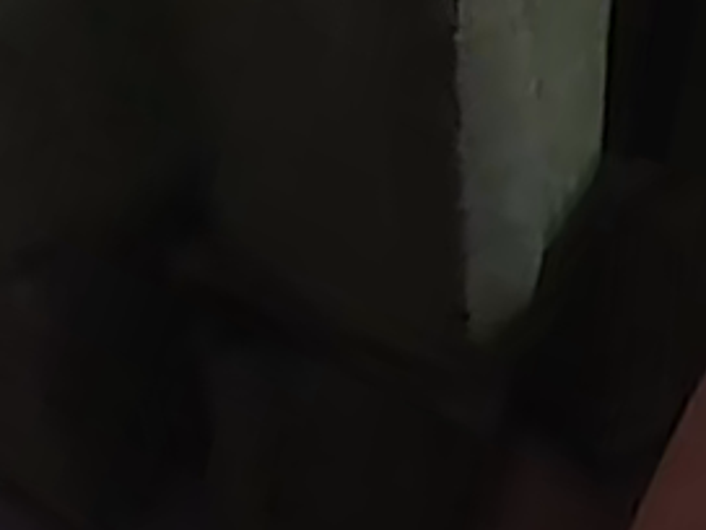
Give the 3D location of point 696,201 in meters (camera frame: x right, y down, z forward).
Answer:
(0.207, -0.039, 0.934)

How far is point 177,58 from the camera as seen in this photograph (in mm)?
693

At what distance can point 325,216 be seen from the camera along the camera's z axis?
0.706 metres

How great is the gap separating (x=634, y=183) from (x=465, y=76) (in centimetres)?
37.2

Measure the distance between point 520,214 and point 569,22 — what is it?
0.280 ft

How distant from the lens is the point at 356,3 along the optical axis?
0.591 meters

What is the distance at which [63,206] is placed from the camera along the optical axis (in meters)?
0.762

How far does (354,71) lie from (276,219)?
125 mm

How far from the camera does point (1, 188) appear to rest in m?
0.731

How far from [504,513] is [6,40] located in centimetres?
41.8

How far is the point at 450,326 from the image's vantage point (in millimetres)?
678

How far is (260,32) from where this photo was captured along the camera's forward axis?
64.1 cm

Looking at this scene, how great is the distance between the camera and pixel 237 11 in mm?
640

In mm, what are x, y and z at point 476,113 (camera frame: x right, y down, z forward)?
(47, -58, 593)

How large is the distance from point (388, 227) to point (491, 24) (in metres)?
0.142

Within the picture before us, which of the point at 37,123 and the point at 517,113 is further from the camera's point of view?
the point at 37,123

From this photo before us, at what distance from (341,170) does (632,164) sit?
0.965 ft

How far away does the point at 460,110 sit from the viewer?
1.916 feet

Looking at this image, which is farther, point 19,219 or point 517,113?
point 19,219

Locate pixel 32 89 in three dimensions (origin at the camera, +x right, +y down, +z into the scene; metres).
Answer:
(-0.144, -0.079, 0.701)
